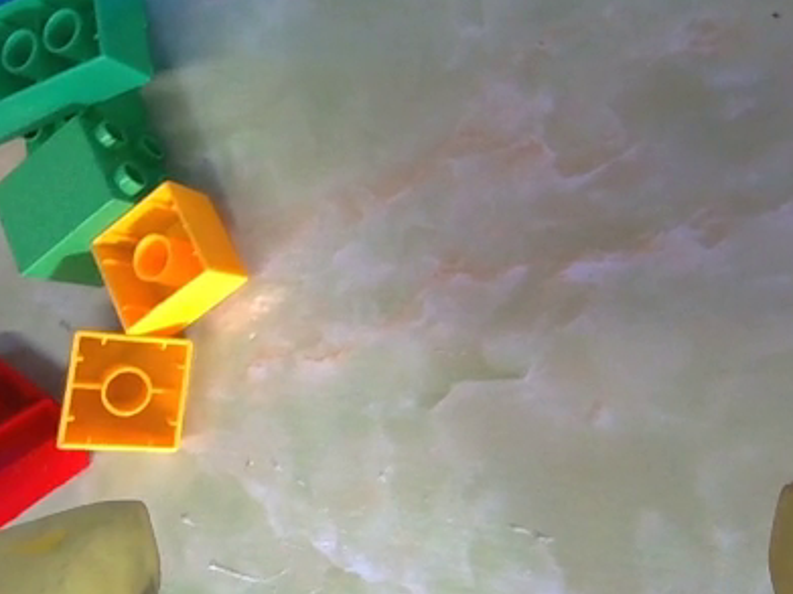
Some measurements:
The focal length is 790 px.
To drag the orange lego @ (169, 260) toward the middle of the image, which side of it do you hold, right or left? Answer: right
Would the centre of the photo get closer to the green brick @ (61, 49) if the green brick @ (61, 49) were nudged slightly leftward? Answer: no
